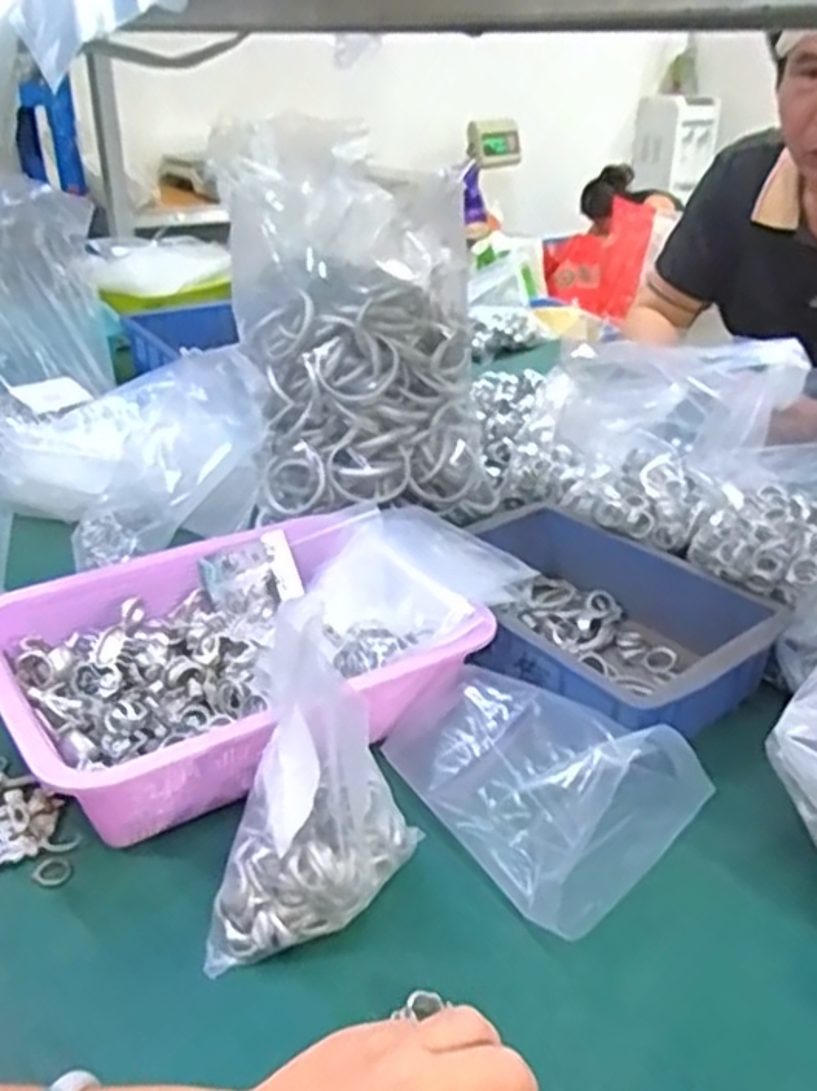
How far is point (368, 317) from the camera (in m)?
0.71
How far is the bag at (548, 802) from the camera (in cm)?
54.2
